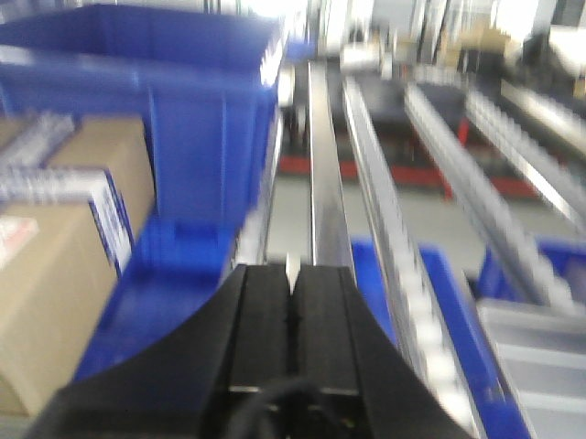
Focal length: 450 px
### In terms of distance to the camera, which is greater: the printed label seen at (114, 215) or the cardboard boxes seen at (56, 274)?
The printed label lies farther out.

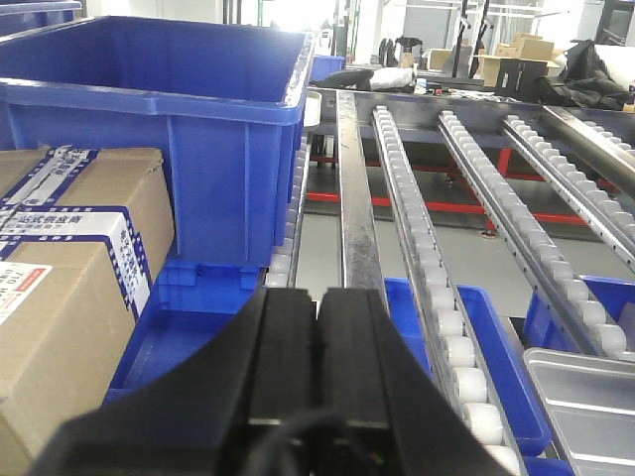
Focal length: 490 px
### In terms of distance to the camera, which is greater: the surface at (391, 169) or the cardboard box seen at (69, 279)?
The surface at (391, 169) lies farther out.

